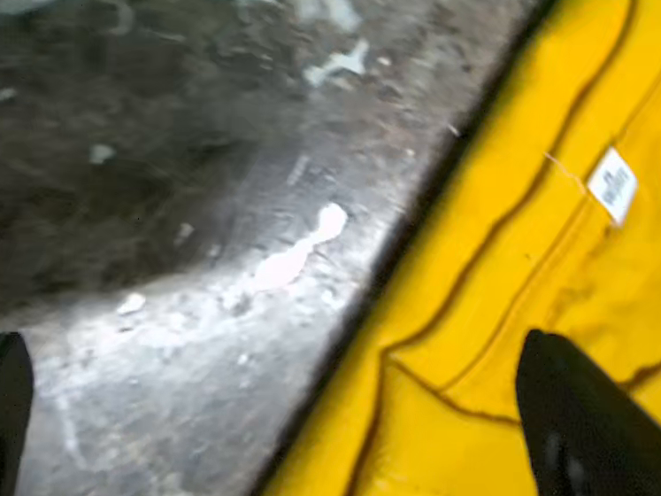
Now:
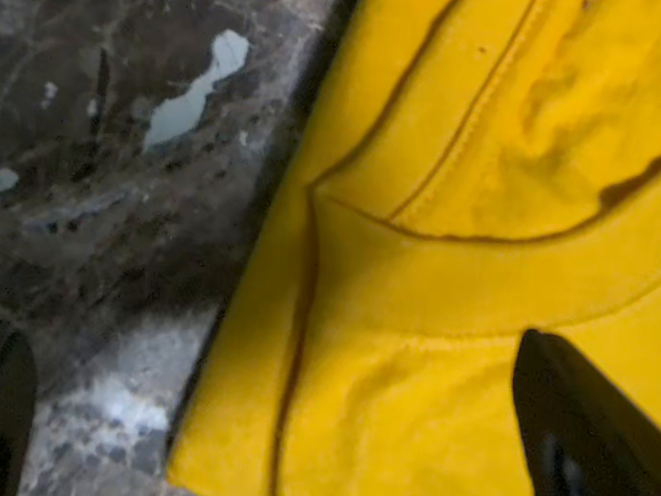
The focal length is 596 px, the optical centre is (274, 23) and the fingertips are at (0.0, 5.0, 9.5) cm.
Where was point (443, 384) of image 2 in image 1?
out of view
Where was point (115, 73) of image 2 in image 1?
[239, 225]
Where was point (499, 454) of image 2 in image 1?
out of view
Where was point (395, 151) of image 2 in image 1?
[453, 332]
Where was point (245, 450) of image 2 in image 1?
out of view
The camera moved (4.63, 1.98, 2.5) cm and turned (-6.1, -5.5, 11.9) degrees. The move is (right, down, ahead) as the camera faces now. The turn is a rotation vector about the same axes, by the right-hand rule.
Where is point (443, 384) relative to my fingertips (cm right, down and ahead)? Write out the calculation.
Same point in image 1: out of view, so can't triangulate
Depth ≈ 13.5 cm
Right of the camera ≈ 3.8 cm
Down from the camera ≈ 7.7 cm
From the fingertips = (right, down, depth) − fingertips = (3.8, 7.7, 13.5) − (0.0, 5.0, 9.5) = (3.8, 2.7, 4.0) cm
Between the fingers? no
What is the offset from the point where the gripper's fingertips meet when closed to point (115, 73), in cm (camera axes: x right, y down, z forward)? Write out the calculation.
Same point in image 1: (239, 225)
Lens distortion: small
Without the rotation = (239, 225) rotated by (6.1, 5.5, -11.9) degrees = (331, 154)
Parallax in x = 331 − 115 = 216 px
Pixels from centre = 331 − 274 = 57 px
Depth = (focal length × move right − pixels from centre × move ahead) ÷ parallax = (596 × 4.63 − 57 × 2.5) ÷ 216 = (2759.48 − 142.5) ÷ 216 = 2616.98 ÷ 216 = 12.1 cm
Right of the camera = (x − centre x) × depth ÷ focal length = (115 − 274) × 12.1 ÷ 596 = -3.2 cm
Down from the camera = (y − centre y) × depth ÷ focal length = (73 − 23) × 12.1 ÷ 596 = 1.0 cm
From the fingertips = (right, down, depth) − fingertips = (-3.2, 1.0, 12.1) − (0.0, 5.0, 9.5) = (-3.2, -4.0, 2.6) cm
Between the fingers? no
